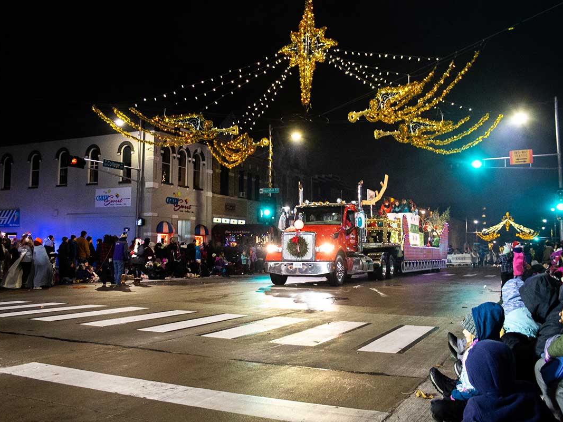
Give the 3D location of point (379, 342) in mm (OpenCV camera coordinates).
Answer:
(1477, 1979, 7266)

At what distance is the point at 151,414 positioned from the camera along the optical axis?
4179mm

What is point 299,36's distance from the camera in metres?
15.2

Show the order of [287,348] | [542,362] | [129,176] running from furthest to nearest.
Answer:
[129,176] → [287,348] → [542,362]

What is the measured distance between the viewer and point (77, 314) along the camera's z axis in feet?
32.9

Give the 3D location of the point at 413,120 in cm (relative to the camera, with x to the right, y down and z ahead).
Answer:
(438, -301, 1601)

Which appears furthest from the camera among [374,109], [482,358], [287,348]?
[374,109]

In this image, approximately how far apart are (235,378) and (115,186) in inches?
1042

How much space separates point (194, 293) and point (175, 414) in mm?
10739

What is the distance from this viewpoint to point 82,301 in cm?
1248

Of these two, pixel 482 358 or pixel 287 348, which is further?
pixel 287 348

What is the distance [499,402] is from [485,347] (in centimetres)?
30

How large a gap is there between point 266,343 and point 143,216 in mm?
23274

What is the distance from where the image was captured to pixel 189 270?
77.7ft

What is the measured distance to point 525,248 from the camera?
61.2 ft

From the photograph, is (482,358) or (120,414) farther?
(120,414)

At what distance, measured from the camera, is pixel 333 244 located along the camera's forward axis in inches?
687

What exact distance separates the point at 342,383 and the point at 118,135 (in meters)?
27.7

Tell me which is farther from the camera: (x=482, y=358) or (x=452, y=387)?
(x=452, y=387)

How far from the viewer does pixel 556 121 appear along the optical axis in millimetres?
19935

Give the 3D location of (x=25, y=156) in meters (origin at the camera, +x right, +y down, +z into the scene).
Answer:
(-17.10, -3.62, 32.83)

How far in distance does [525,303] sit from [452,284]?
13.7 m

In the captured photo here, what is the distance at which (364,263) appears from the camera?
63.1 feet
